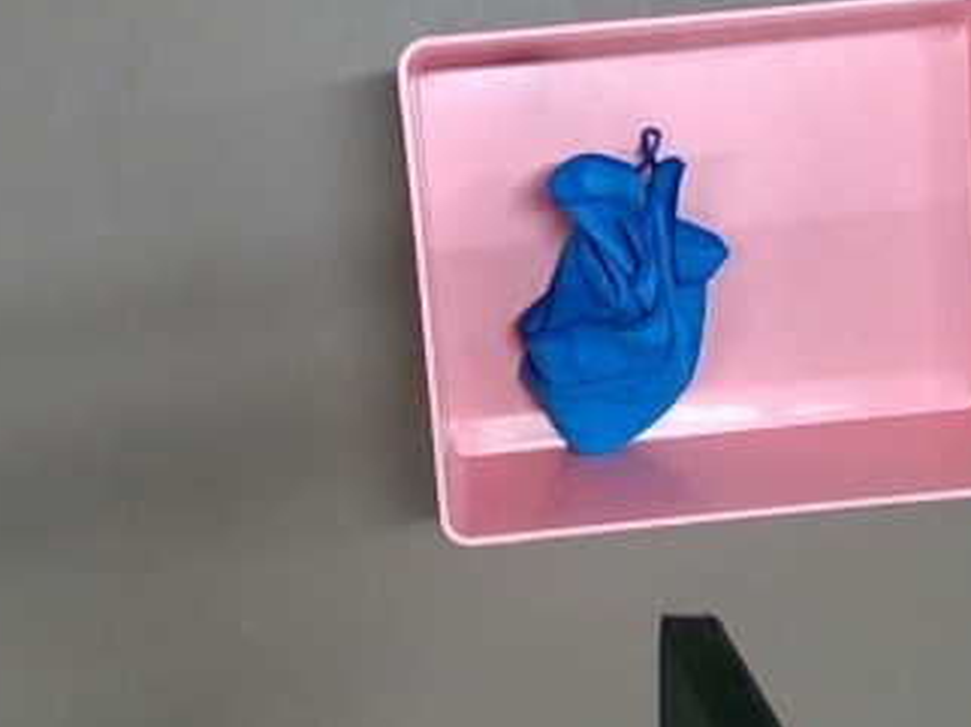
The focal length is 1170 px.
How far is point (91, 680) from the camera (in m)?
0.672
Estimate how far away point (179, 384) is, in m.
0.651
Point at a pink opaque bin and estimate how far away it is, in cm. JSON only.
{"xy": [891, 152], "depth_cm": 63.4}
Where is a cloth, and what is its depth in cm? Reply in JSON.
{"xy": [616, 330], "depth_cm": 61.5}
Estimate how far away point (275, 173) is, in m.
0.637
